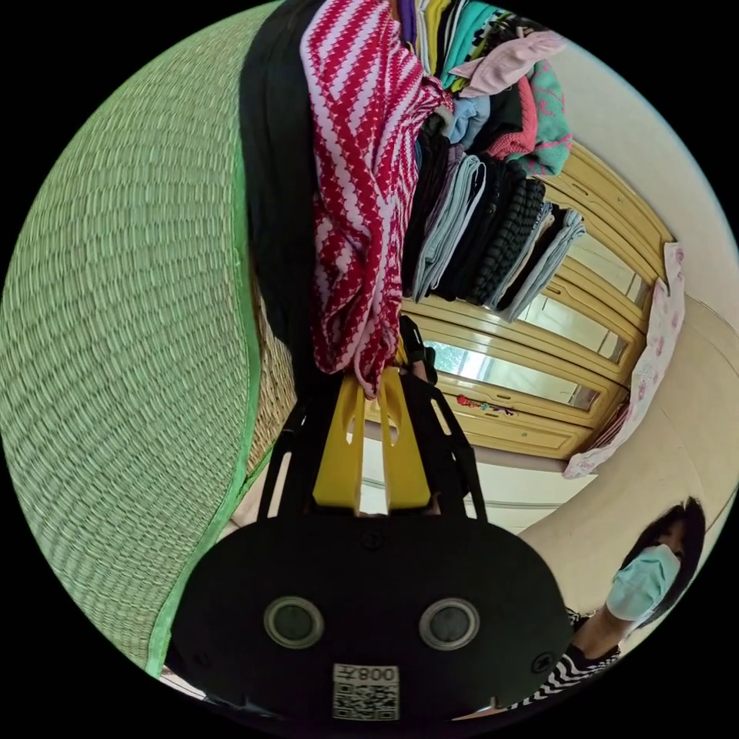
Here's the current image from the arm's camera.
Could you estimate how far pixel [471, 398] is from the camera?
Roughly 115.9 centimeters from the viewpoint.
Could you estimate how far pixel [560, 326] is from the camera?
Roughly 86.3 centimeters from the viewpoint.
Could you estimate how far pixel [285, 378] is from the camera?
Roughly 19.3 centimeters from the viewpoint.
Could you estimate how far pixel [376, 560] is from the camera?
Roughly 4.2 centimeters from the viewpoint.
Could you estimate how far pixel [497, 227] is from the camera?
Roughly 41.7 centimeters from the viewpoint.
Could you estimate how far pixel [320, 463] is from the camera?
Roughly 7.3 centimeters from the viewpoint.
